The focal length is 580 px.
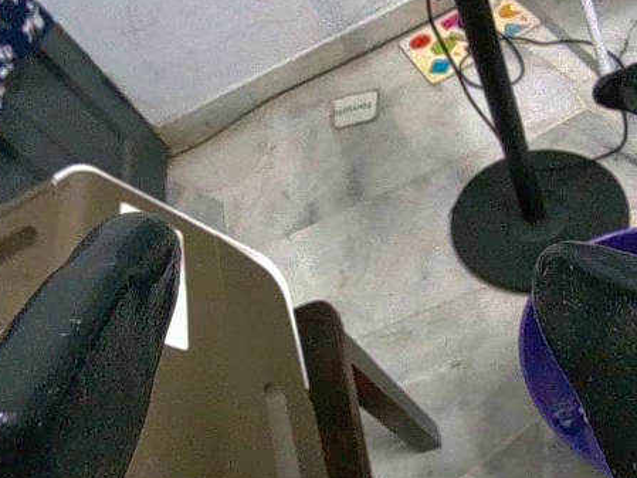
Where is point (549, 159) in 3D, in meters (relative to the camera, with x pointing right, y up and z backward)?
(0.411, 0.141, -1.019)

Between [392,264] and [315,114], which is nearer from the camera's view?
[392,264]

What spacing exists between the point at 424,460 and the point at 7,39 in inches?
38.45

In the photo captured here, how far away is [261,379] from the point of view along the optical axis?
15.43 inches

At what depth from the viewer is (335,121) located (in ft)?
4.399

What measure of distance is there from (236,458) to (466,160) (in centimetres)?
90.7

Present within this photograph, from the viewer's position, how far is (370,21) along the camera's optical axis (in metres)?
1.376

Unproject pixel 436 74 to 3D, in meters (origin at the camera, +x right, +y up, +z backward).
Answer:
(0.264, 0.370, -1.286)

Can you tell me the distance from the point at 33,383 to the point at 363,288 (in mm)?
1022

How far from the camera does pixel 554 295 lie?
0.099 metres

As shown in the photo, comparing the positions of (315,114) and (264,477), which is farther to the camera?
(315,114)

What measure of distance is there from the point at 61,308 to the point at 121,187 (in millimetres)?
338

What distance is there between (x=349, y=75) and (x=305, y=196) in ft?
1.183

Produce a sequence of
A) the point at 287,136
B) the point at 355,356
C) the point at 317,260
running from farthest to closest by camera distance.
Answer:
the point at 287,136
the point at 317,260
the point at 355,356

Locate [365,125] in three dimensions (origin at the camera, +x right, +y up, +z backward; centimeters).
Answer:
(10.4, 25.5, -129.3)

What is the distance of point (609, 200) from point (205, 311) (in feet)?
2.593

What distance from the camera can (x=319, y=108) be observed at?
4.551ft

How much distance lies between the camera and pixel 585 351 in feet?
0.289

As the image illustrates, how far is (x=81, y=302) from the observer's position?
0.223ft

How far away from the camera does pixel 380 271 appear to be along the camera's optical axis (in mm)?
1075

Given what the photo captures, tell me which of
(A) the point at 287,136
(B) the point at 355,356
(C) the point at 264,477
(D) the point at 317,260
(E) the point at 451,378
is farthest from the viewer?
(A) the point at 287,136

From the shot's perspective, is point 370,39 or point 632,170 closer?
point 632,170

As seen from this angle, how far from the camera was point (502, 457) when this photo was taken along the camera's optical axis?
838 millimetres
